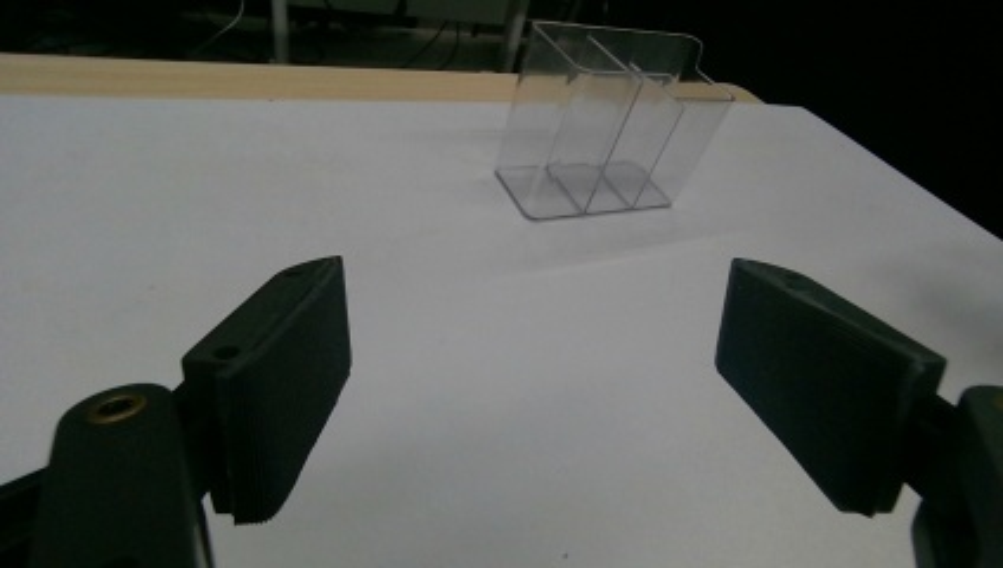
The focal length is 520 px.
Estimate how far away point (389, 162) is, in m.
0.342
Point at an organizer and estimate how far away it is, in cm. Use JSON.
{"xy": [618, 110], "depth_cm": 28.9}
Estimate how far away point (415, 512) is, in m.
0.191
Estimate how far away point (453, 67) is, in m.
1.886
